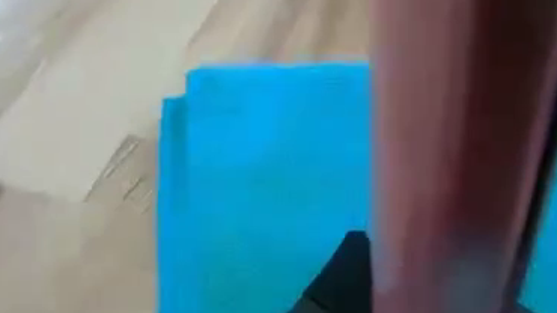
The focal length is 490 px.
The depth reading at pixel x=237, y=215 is 150 mm.
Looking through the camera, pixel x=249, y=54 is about 213 mm away.
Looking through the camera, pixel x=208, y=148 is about 169 mm away.
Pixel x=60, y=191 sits 165 mm from the camera.
